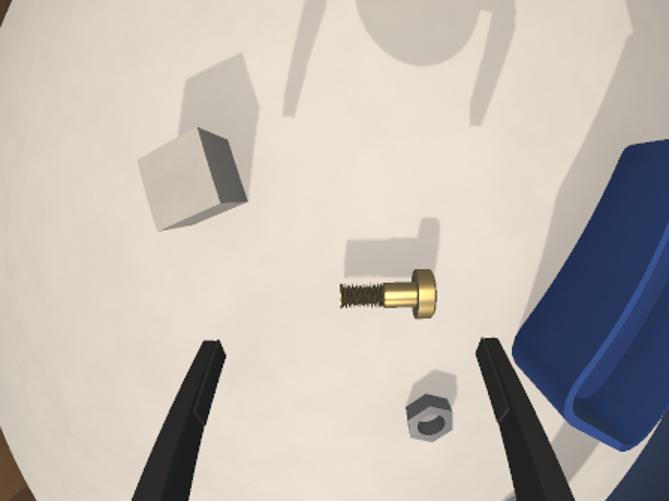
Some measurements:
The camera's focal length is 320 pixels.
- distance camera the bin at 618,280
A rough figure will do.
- ~14 cm
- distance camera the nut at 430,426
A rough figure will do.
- ~22 cm
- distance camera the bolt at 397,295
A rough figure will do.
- ~18 cm
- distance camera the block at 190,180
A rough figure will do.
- ~16 cm
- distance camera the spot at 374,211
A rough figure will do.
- ~20 cm
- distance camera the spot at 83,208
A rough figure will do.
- ~22 cm
